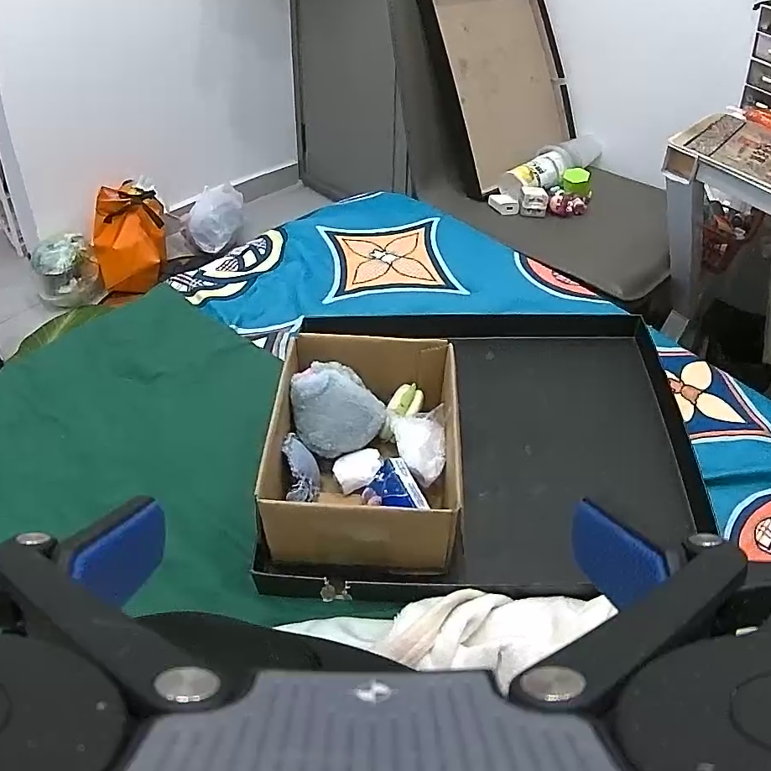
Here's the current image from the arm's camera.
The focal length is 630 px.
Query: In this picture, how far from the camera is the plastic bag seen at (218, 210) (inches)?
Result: approximately 62.2 in
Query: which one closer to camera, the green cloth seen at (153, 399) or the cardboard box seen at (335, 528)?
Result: the cardboard box
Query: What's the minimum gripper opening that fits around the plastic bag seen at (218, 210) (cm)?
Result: approximately 14.3 cm
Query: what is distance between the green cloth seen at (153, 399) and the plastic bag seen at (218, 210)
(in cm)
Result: approximately 103.5 cm
